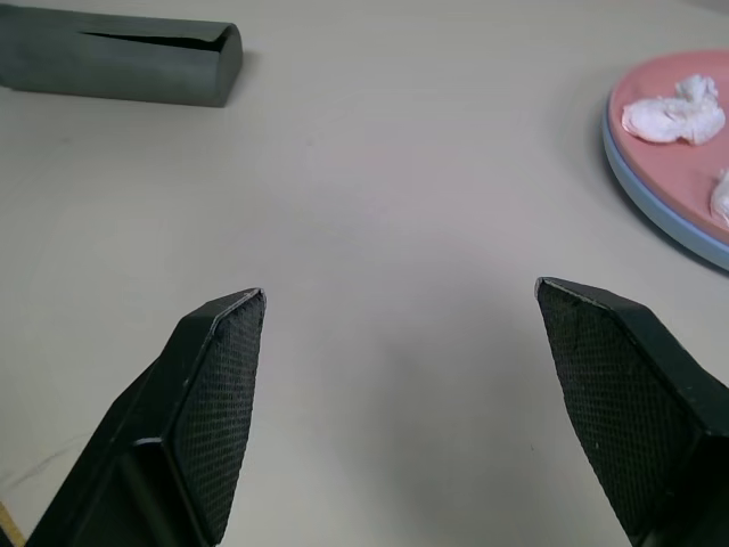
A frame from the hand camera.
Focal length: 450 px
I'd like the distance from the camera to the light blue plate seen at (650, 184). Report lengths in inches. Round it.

9 in

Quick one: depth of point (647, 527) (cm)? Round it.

6 cm

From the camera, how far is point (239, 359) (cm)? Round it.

8 cm

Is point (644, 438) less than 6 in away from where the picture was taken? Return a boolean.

true

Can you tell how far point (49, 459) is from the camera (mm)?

170 mm

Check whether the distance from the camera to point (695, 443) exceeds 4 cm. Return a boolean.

true

